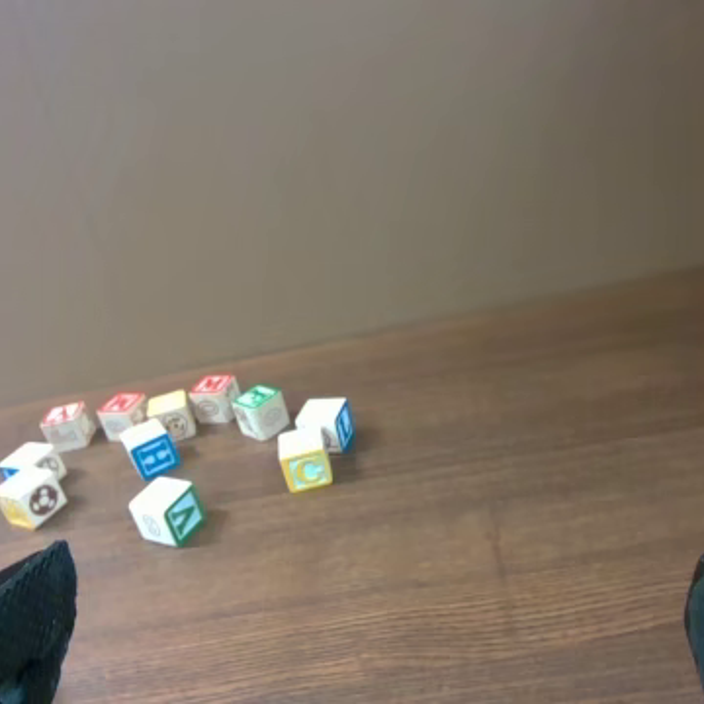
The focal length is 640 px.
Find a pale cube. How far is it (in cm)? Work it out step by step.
Position in the image: (28, 495)
Edge pixels: (15, 473), (47, 520)
Apparent span = √((47 - 15)² + (520 - 473)²) = 57 px
Real span ≈ 4.1 cm
Depth = focal length × real span / apparent span = 640 × 4.1 / 57 = 46.0 cm
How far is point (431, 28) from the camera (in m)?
0.525
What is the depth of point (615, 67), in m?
0.547
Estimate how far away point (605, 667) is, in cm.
27.1
